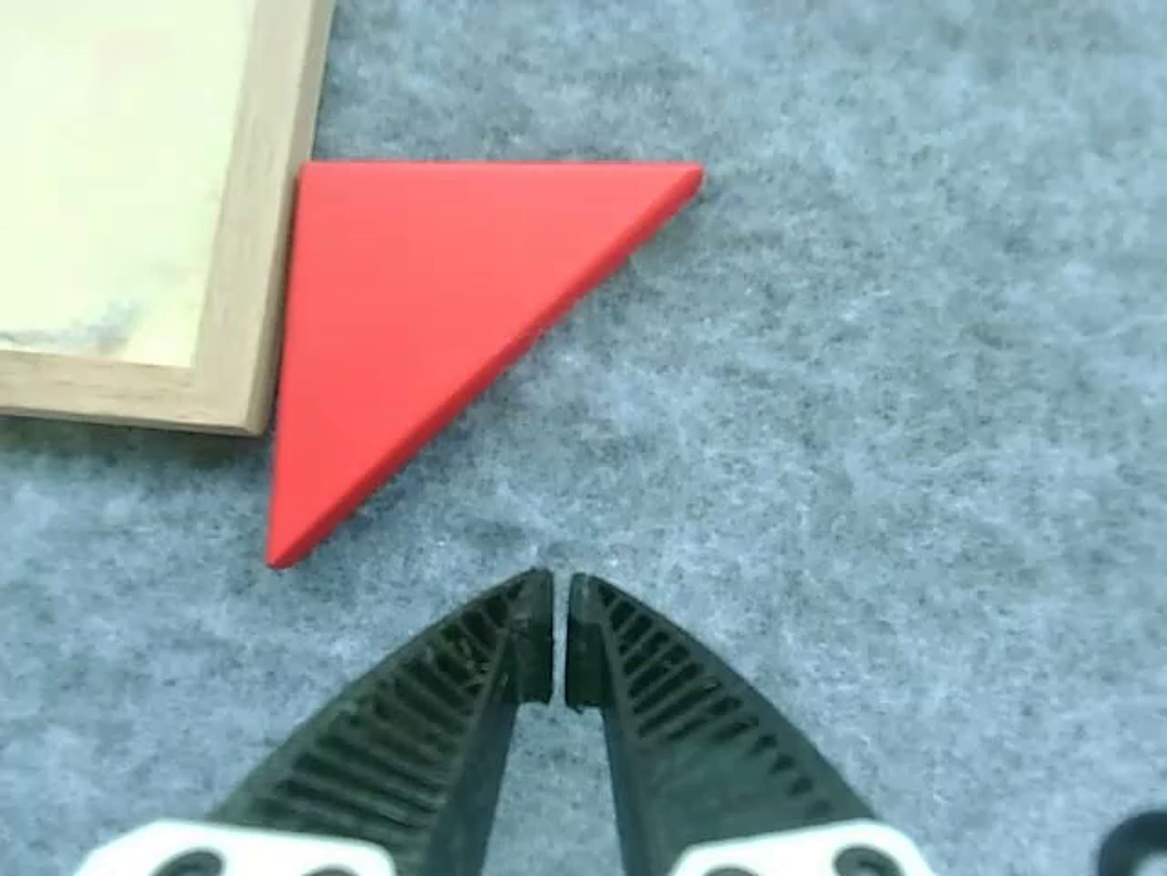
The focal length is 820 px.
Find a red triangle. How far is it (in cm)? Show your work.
Pixel: (431, 269)
Opposite edges: (305, 171), (494, 376)
Size in pixels = √((494 − 305)² + (376 − 171)²) = 279 px
Physical size ≈ 4.8 cm
Distance from the camera = focal length × physical size / size in pixels = 820 × 4.8 / 279 = 14.1 cm
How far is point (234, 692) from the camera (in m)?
0.134
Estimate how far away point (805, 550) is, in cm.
13.8
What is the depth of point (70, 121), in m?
0.147
